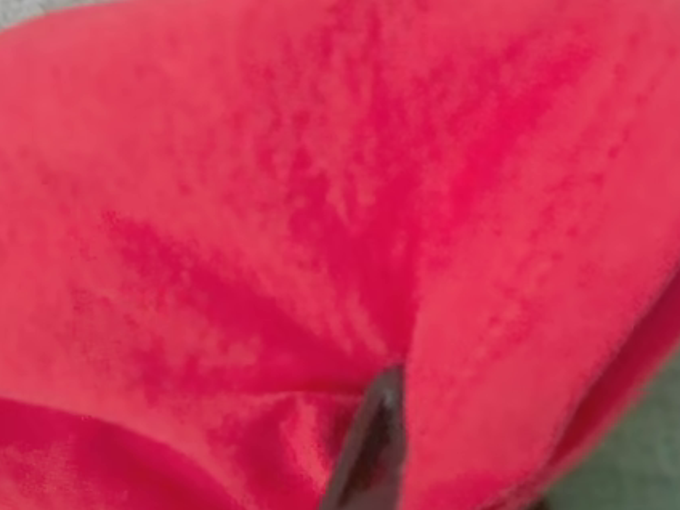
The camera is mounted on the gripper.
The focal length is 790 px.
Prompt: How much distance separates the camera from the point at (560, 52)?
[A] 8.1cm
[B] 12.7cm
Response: [A]

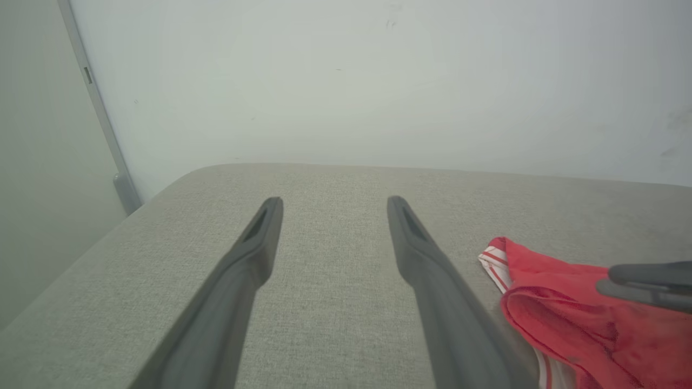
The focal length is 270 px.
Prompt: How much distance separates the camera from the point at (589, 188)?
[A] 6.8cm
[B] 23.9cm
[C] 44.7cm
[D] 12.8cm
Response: [C]

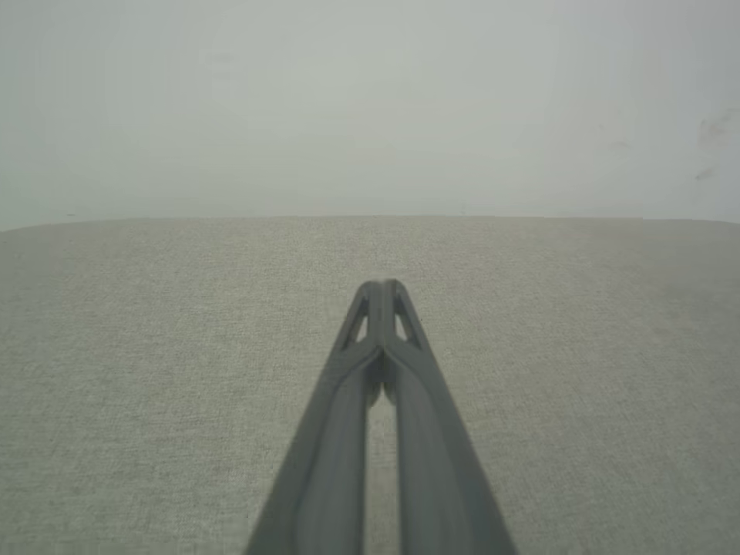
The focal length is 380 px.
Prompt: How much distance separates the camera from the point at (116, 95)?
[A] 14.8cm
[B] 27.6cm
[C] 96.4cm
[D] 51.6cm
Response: [D]

